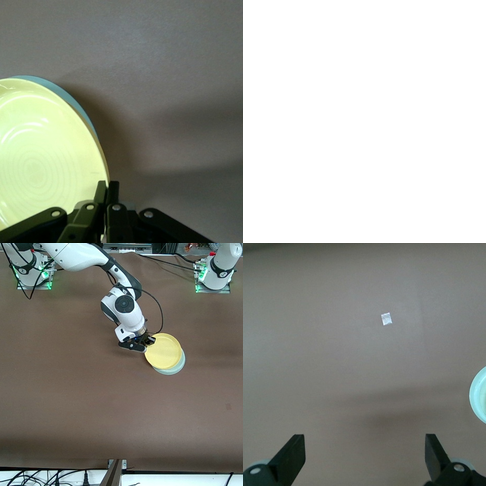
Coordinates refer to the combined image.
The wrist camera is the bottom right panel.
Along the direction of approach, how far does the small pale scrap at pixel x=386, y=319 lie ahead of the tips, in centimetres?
39.2
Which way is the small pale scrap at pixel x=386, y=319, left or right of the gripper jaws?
right
